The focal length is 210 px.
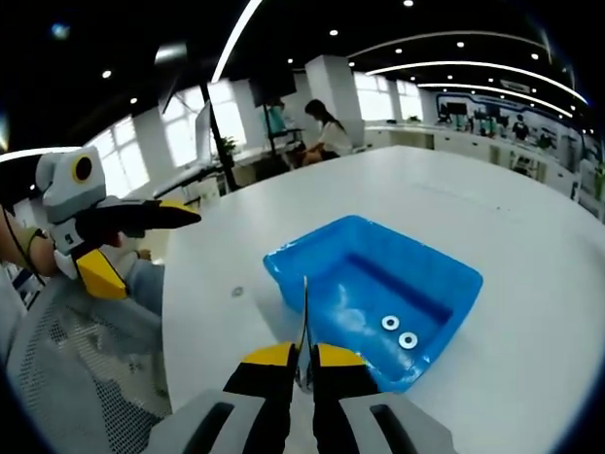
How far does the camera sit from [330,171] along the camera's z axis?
0.671 metres

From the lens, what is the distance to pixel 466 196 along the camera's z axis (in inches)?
13.63

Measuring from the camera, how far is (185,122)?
10.761ft

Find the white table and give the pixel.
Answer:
(532, 316)

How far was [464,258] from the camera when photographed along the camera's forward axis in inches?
7.93

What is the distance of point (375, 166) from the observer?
649mm

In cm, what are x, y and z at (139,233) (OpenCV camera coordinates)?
(-18.1, 0.3, 17.6)

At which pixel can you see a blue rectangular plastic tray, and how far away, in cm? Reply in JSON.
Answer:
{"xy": [432, 272], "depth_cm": 15.4}

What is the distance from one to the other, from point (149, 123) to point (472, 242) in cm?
476.7

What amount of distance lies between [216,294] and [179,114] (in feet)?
14.689

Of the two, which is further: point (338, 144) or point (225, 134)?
point (225, 134)

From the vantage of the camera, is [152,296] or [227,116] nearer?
[152,296]

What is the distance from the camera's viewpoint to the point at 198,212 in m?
0.589

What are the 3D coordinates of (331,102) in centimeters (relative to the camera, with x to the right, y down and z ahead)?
(54.9, -243.4, 343.9)

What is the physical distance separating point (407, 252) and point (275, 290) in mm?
150

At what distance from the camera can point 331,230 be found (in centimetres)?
22.9

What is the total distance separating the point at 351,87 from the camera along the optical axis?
3.462 meters

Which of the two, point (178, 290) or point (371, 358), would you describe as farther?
point (178, 290)

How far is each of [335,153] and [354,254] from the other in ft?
6.563
